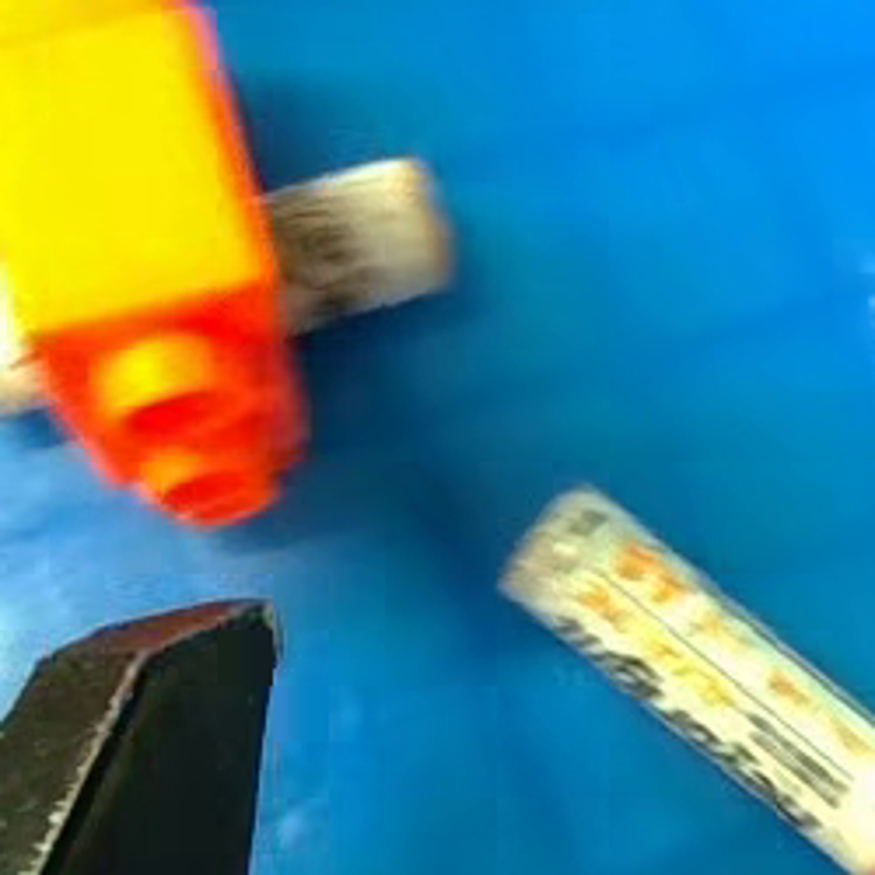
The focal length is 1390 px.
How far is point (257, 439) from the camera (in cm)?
10.6
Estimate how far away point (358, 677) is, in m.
0.14
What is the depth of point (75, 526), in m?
0.14
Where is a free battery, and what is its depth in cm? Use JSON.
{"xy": [719, 680], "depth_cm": 13.4}
